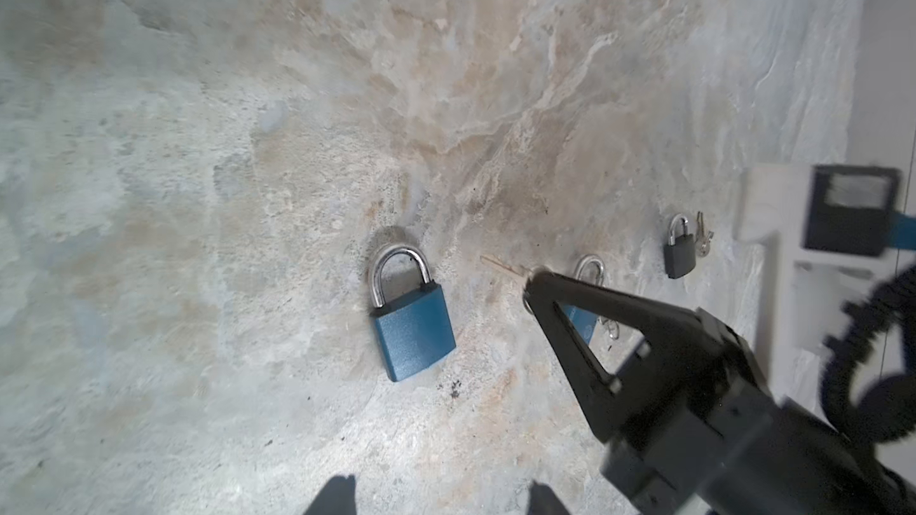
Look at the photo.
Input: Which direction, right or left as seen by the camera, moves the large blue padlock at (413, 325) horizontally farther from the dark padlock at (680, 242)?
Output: Left.
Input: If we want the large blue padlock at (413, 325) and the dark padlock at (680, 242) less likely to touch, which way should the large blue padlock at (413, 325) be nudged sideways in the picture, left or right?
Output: Left.
